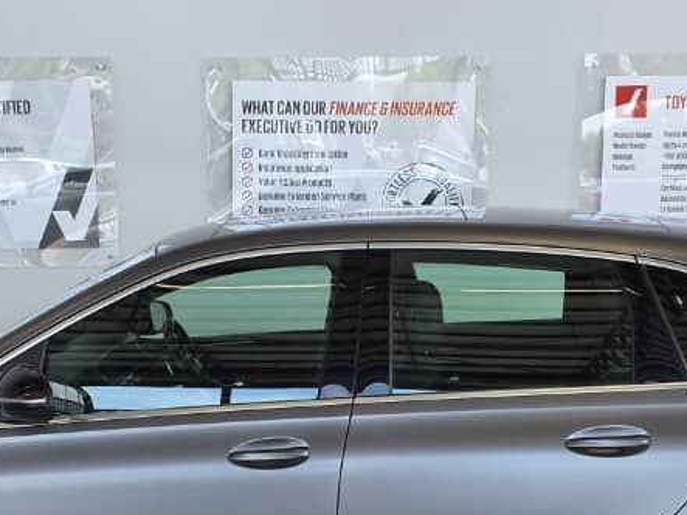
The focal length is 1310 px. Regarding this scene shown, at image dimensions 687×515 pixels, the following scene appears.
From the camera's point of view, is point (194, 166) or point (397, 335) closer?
point (397, 335)

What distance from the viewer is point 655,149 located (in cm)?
690

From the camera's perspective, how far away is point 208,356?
3963 millimetres

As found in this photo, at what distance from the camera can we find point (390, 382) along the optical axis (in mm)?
3882

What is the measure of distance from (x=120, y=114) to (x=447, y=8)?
1.75 metres

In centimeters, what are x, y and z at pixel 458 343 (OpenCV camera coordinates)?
(34, 26, 397)

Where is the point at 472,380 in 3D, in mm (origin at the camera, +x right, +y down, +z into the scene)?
(381, 367, 3902)

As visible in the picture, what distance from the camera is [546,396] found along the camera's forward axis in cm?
386

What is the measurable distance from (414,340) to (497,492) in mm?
520

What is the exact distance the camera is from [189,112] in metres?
6.84

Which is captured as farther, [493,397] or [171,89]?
[171,89]

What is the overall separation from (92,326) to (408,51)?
3330 millimetres

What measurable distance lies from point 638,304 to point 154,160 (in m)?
3.51

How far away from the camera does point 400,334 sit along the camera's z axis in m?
3.95

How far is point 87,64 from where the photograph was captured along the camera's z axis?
22.3 ft

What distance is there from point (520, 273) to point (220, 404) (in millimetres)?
989

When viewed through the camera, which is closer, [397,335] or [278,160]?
[397,335]

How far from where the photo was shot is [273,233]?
4.09 m

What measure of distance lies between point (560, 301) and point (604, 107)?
3.08 meters

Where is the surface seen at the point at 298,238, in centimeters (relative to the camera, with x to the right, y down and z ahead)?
(-14, -6, 405)

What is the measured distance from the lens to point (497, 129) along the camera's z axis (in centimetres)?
689
